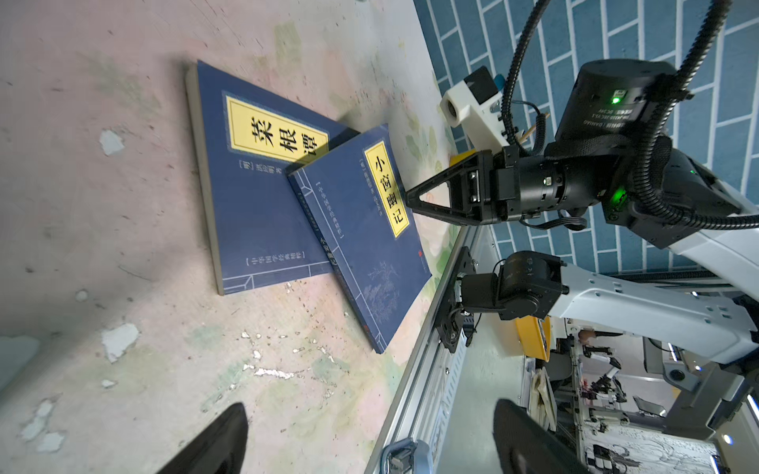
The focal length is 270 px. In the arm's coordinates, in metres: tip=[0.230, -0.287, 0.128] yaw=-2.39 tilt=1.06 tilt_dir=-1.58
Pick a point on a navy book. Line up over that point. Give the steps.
Navy book: pixel (349, 188)
Spot straight below the gripper: (217, 375)
Error right in the image ~ 0.091 m
Error up in the image ~ 0.144 m
Image right, in the arm's axes = (cos(yaw), sin(yaw)) = (cos(-2.39), sin(-2.39)) = (-0.731, -0.683)
Image up, in the arm's axes = (-sin(yaw), cos(yaw)) = (0.683, -0.731)
Move = error right * image right + error up * image up = 0.091 * (-0.731, -0.683) + 0.144 * (0.683, -0.731) = (0.032, -0.167) m
New position = tip + move = (0.230, -0.287) + (0.032, -0.167) = (0.262, -0.454) m
Length of the move = sqrt(0.032**2 + (-0.167)**2) = 0.170 m
Lined up before the move (within 0.02 m)? 0.170 >= 0.02, so no
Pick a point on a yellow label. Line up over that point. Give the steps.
Yellow label: pixel (378, 160)
Spot straight below the gripper: (217, 375)
Error right in the image ~ 0.130 m
Error up in the image ~ 0.189 m
Image right, in the arm's axes = (cos(yaw), sin(yaw)) = (cos(-2.39), sin(-2.39)) = (-0.731, -0.683)
Image up, in the arm's axes = (-sin(yaw), cos(yaw)) = (0.683, -0.731)
Move = error right * image right + error up * image up = 0.130 * (-0.731, -0.683) + 0.189 * (0.683, -0.731) = (0.034, -0.227) m
New position = tip + move = (0.230, -0.287) + (0.034, -0.227) = (0.264, -0.514) m
Length of the move = sqrt(0.034**2 + (-0.227)**2) = 0.230 m
Lined up before the move (within 0.02 m)? 0.230 >= 0.02, so no
